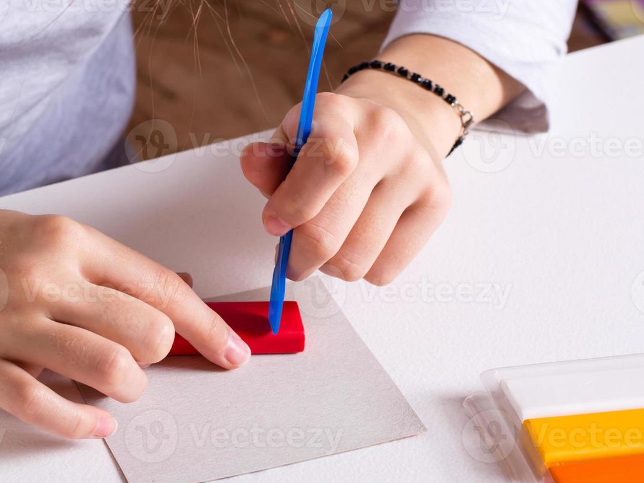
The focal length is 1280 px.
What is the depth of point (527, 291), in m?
0.479
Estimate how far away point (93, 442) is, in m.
0.428
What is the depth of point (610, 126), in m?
0.562
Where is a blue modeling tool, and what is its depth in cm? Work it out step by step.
Pixel: (298, 145)
Opposite edges: (274, 333), (327, 8)
Apparent size = sqrt((327 - 274)^2 + (333 - 8)^2) = 329 px
Real size ≈ 11.2 cm
Depth = focal length * real size / apparent size = 1280 * 11.2 / 329 = 43.6 cm
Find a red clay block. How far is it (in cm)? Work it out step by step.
Pixel: (256, 328)
Opposite edges: (175, 336), (302, 326)
Apparent size = sqrt((302 - 175)^2 + (336 - 326)^2) = 127 px
Real size ≈ 4.5 cm
Depth = focal length * real size / apparent size = 1280 * 4.5 / 127 = 45.4 cm
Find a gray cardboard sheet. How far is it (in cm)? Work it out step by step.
Pixel: (258, 407)
Opposite edges: (107, 443), (387, 376)
Apparent size = sqrt((387 - 107)^2 + (443 - 376)^2) = 288 px
Real size ≈ 9.8 cm
Depth = focal length * real size / apparent size = 1280 * 9.8 / 288 = 43.6 cm
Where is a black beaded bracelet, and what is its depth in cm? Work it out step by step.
Pixel: (425, 85)
Opposite edges: (364, 61), (473, 121)
Apparent size = sqrt((473 - 364)^2 + (121 - 61)^2) = 124 px
Real size ≈ 5.3 cm
Depth = focal length * real size / apparent size = 1280 * 5.3 / 124 = 54.7 cm
